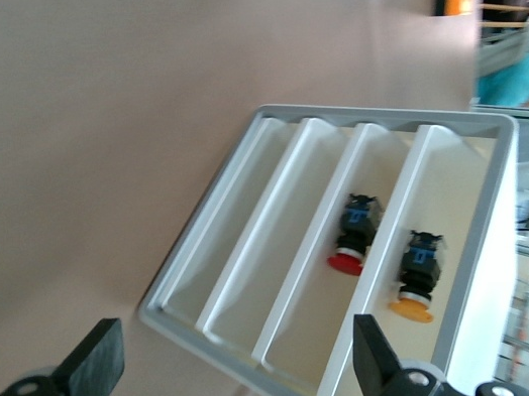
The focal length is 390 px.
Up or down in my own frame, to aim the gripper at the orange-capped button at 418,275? down
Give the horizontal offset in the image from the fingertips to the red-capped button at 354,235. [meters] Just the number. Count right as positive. 0.098
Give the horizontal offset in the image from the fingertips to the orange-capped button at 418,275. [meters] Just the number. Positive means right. 0.136
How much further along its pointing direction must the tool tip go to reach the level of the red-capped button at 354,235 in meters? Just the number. 0.218
